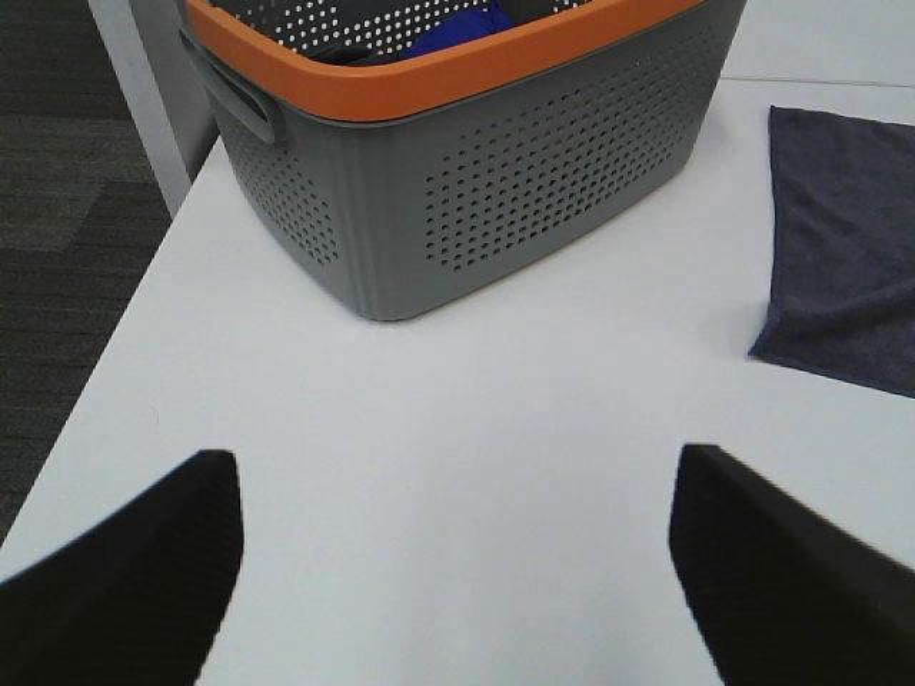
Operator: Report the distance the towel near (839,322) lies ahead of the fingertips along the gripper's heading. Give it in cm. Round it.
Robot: 33 centimeters
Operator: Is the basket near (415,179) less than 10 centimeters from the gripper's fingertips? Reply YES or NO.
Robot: NO
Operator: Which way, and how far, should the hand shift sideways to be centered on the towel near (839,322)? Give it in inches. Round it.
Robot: 10 inches to the right
